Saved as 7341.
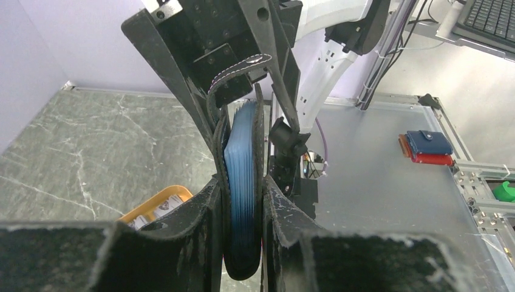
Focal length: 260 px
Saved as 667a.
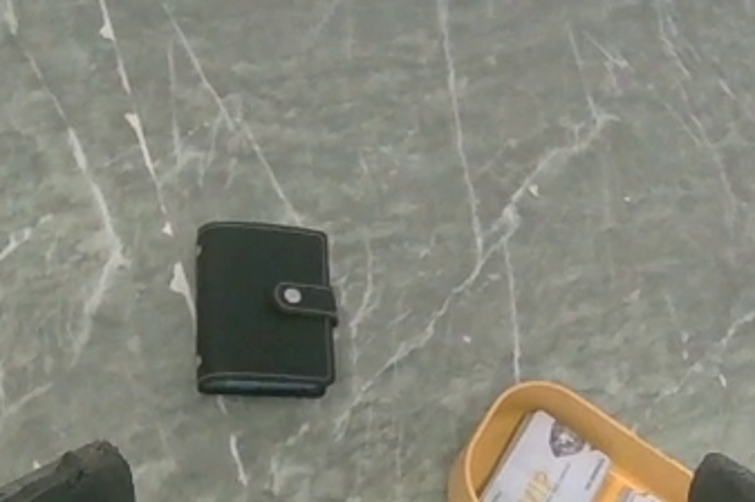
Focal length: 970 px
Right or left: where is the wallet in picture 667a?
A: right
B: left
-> B
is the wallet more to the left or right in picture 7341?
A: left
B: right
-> B
